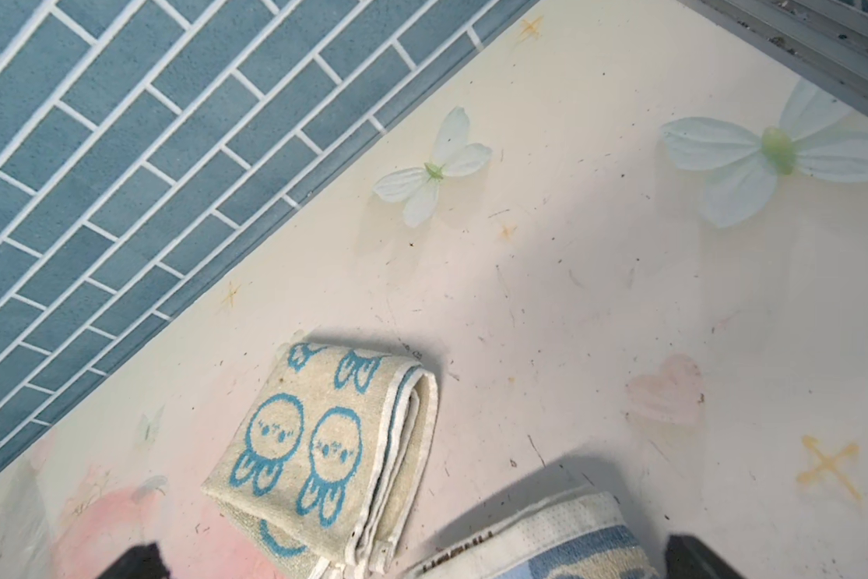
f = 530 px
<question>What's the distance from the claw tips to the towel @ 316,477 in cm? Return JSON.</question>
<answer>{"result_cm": 27.1}</answer>
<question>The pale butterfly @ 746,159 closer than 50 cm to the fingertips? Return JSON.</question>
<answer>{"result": true}</answer>
